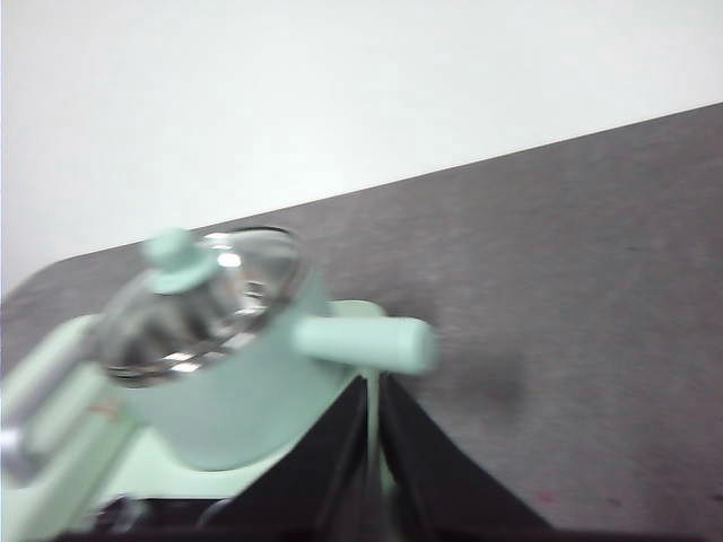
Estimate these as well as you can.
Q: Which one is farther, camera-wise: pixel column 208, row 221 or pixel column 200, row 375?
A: Looks like pixel column 208, row 221.
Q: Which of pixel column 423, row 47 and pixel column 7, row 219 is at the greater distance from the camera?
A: The farther one is pixel column 7, row 219.
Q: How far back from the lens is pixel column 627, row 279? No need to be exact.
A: 43 centimeters or so.
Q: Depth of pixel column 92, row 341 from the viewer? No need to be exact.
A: I'd say 34 centimeters.
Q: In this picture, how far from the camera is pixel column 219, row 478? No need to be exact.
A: About 32 centimeters from the camera.
